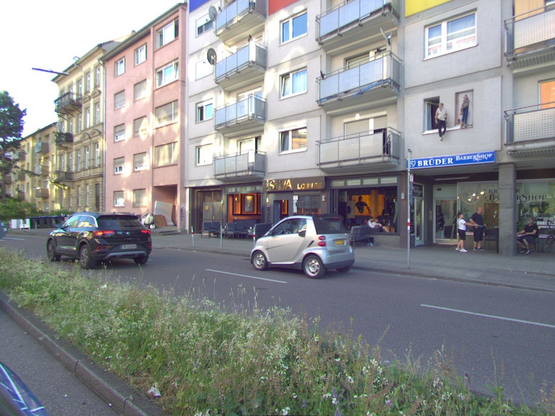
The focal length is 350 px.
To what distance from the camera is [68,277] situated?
741 centimetres

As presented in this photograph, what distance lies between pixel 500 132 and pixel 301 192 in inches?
345

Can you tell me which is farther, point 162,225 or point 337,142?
point 162,225

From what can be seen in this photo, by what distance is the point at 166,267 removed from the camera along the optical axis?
10206 mm

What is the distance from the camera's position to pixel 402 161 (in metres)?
13.8

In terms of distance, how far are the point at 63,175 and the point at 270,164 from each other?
96.0 ft

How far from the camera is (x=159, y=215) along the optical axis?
26.5 m

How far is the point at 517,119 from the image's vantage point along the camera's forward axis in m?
10.7

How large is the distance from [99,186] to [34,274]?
99.0 feet

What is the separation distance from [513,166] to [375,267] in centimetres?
620

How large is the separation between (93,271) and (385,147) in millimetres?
11161

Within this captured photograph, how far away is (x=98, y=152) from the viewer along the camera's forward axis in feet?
109

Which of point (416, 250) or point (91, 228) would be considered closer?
point (91, 228)

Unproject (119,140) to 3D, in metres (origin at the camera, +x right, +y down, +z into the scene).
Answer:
(-14.15, -5.83, 31.21)

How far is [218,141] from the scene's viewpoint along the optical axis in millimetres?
21480

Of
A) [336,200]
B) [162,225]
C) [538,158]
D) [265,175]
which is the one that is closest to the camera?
[538,158]

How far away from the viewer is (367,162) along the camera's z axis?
13.8 metres

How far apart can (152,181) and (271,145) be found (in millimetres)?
11988

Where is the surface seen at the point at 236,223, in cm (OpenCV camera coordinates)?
(-230, 88, 1963)

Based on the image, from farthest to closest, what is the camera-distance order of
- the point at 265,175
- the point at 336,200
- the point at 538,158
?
the point at 265,175 → the point at 336,200 → the point at 538,158

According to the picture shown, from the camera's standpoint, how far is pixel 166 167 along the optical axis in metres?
25.1

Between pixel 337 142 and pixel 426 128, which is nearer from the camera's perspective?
pixel 426 128

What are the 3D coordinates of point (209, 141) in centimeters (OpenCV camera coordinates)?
(-429, -412, 2201)
